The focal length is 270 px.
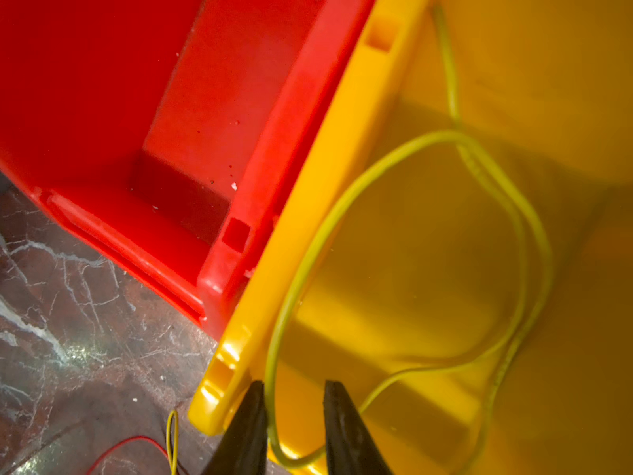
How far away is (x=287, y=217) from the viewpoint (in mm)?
66

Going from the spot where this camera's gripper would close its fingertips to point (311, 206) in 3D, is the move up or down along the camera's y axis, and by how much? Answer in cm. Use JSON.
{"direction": "up", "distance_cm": 5.8}

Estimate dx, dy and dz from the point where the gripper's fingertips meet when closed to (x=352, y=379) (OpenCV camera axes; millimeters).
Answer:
(26, 18, 48)

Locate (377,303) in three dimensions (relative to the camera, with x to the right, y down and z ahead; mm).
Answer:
(30, 31, 140)

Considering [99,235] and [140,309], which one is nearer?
[99,235]

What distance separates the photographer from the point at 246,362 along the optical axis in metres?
0.071

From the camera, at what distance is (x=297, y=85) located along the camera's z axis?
67 millimetres

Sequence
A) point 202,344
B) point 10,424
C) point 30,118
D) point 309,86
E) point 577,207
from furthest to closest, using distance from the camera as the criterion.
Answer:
1. point 10,424
2. point 202,344
3. point 577,207
4. point 30,118
5. point 309,86

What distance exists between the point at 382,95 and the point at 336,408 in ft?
0.263

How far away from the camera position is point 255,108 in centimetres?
14.5

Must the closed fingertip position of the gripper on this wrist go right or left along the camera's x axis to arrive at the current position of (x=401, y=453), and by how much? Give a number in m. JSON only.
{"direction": "right", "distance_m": 0.048}

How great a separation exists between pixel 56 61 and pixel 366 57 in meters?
0.126

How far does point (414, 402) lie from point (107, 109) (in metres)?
0.207

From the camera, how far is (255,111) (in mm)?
145

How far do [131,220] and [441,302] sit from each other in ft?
0.523

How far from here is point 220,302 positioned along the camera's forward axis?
0.073m

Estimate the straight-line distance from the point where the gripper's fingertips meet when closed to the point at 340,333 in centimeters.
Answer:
5.2

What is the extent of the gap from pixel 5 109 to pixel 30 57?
0.021 metres

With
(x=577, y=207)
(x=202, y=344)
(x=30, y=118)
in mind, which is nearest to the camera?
(x=30, y=118)

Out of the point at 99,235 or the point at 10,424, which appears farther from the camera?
the point at 10,424

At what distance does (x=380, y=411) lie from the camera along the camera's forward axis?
14.1cm

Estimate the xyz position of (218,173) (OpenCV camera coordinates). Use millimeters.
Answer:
(-57, -34, 149)

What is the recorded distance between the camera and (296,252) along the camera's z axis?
2.65 inches

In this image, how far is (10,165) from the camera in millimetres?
100

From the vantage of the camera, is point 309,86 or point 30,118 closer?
point 309,86

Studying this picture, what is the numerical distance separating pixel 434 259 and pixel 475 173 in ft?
0.137

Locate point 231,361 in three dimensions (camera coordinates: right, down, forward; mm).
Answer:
(-23, 31, 70)
